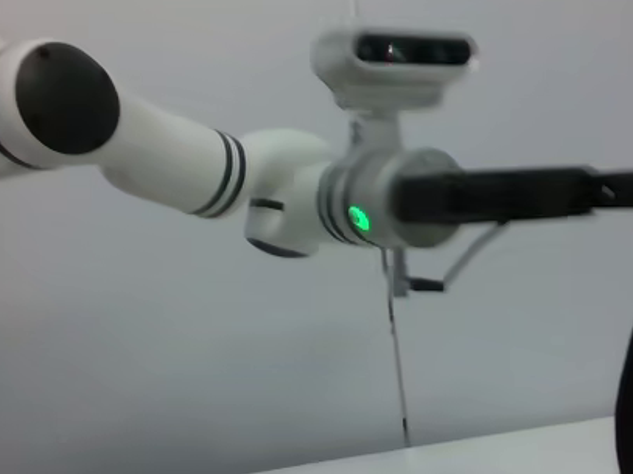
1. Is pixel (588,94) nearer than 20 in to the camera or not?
no
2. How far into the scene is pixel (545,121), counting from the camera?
88.6 cm
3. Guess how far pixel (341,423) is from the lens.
89.9 cm
